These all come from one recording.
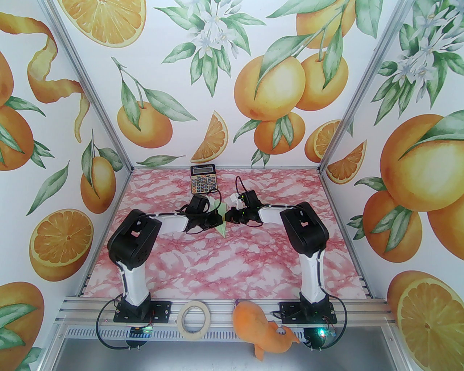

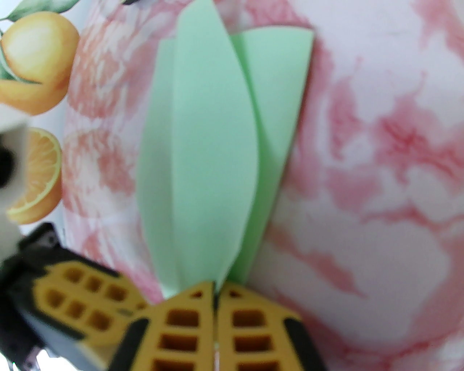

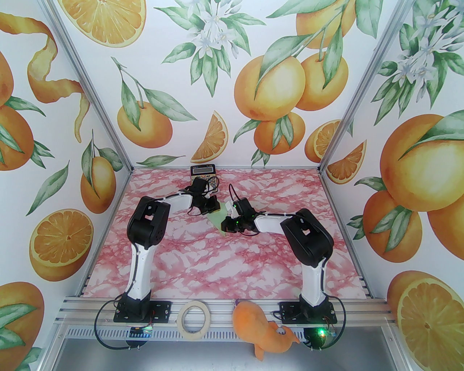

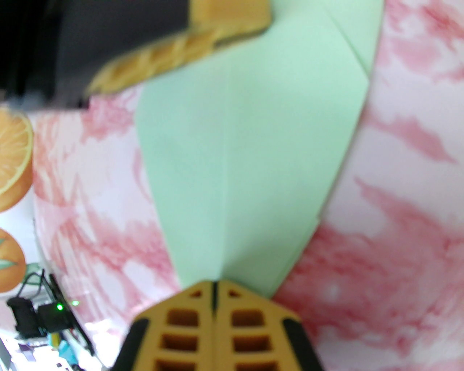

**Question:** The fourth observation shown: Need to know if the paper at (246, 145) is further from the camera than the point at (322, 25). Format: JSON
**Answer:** {"value": true}

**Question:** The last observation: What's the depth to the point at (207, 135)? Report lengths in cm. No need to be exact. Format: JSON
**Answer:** {"value_cm": 9}

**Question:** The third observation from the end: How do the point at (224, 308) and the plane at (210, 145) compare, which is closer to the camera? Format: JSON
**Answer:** {"value": "point at (224, 308)"}

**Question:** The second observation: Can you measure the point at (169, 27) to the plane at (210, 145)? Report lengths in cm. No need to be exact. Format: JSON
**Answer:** {"value_cm": 9}

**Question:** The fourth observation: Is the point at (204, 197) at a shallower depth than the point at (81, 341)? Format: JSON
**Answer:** {"value": true}

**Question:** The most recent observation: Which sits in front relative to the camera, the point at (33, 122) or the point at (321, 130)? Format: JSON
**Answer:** {"value": "point at (321, 130)"}

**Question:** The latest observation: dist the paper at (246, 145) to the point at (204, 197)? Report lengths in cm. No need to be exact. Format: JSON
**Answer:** {"value_cm": 3}

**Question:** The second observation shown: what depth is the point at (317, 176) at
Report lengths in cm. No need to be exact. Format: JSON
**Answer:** {"value_cm": 7}

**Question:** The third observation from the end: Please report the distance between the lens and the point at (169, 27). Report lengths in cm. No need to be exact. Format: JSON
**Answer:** {"value_cm": 12}

